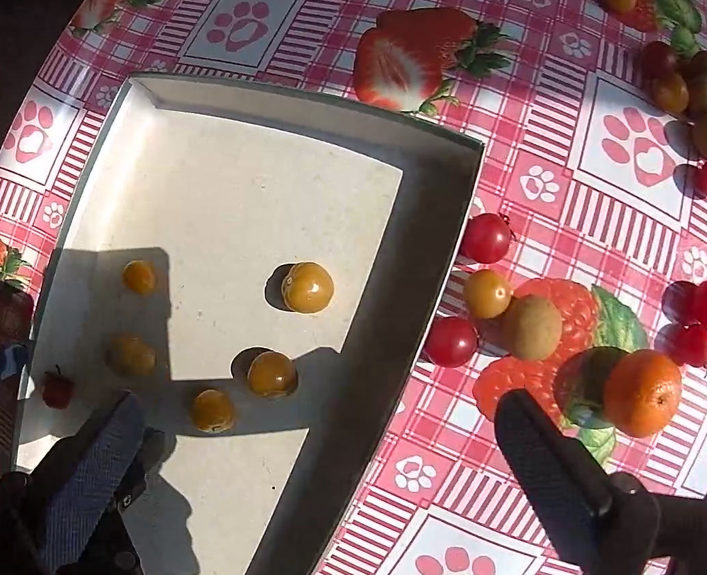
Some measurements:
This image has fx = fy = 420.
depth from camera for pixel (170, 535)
~0.20 m.
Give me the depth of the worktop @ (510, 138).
~0.19 m.
